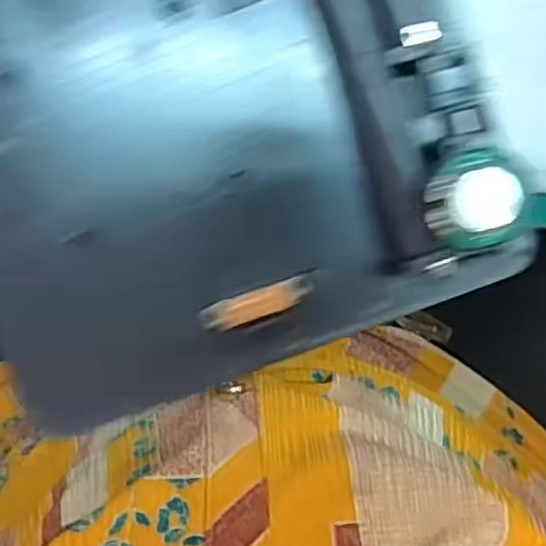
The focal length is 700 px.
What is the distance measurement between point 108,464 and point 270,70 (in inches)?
7.11

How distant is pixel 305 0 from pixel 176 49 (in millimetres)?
33

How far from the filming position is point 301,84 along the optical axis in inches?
6.76

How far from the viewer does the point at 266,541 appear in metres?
0.245

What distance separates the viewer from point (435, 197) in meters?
0.157

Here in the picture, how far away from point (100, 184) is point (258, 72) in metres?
0.048

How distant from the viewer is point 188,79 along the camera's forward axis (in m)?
0.174

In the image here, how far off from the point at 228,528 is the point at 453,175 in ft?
0.504

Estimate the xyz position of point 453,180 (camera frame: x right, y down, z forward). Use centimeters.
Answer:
(3.8, -2.0, 15.6)

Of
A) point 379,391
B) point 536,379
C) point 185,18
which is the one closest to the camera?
point 185,18

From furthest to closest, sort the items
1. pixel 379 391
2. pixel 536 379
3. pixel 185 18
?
pixel 536 379 → pixel 379 391 → pixel 185 18

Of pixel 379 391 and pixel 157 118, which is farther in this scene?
pixel 379 391

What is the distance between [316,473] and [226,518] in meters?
0.039

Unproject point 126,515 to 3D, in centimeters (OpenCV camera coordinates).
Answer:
(-5.3, 8.8, 24.7)

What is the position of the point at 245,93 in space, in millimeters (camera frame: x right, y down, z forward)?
(-7, -44, 174)

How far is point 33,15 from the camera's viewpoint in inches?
6.61

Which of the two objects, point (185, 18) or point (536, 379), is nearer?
point (185, 18)

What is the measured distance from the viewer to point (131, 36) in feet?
0.562

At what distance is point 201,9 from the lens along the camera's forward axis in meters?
0.170

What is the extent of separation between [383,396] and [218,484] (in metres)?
0.124

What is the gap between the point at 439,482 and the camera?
0.265m

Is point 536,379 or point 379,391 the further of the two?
point 536,379

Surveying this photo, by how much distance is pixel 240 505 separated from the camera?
0.252 m
